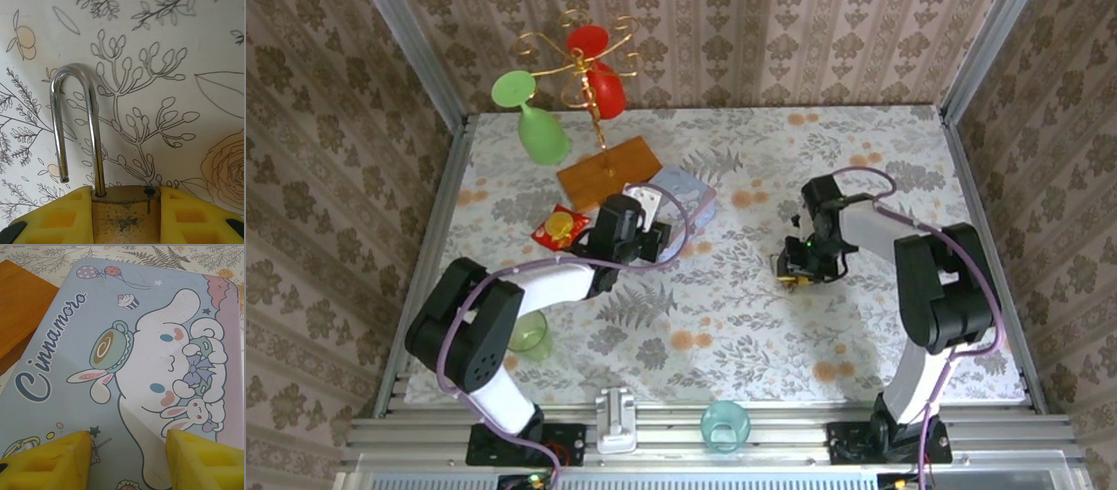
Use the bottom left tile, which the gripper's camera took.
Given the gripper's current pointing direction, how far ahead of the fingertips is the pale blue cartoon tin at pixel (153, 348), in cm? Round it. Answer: That'd be 5 cm.
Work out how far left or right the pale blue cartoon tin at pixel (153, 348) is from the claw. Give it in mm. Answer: For the pale blue cartoon tin at pixel (153, 348): 16 mm to the right.
